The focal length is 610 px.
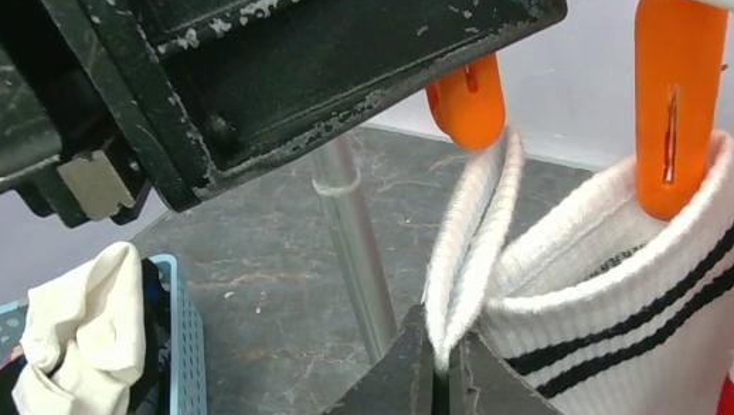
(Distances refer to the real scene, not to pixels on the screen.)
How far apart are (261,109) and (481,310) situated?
0.057m

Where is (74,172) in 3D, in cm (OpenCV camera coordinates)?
(-4.2, -0.5, 9.5)

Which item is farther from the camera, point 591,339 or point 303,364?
point 303,364

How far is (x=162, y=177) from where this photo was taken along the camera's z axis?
10.2cm

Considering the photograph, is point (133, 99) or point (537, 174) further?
point (537, 174)

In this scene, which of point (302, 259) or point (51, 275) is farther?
point (51, 275)

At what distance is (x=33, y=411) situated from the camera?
0.442 m

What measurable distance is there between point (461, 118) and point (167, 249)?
0.664m

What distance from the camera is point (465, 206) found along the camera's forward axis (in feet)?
0.436

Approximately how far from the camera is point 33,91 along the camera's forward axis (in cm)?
9.3

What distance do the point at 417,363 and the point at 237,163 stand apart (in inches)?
1.78

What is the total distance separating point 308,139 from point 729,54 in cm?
57.6

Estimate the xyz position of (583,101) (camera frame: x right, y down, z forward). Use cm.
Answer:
(24.3, -12.0, 67.1)

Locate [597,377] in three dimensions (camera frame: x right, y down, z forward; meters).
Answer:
(0.054, 0.040, 0.135)

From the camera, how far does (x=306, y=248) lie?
69.2cm

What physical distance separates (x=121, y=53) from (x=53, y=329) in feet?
1.441

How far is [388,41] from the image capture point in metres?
0.118

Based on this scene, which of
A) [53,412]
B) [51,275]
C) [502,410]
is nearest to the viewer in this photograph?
[502,410]

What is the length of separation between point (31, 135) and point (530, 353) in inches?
3.88

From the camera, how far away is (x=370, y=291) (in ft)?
1.162

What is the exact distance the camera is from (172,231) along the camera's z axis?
0.777 m

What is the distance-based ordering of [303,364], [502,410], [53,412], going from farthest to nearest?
[303,364], [53,412], [502,410]

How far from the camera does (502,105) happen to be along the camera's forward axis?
0.454 ft
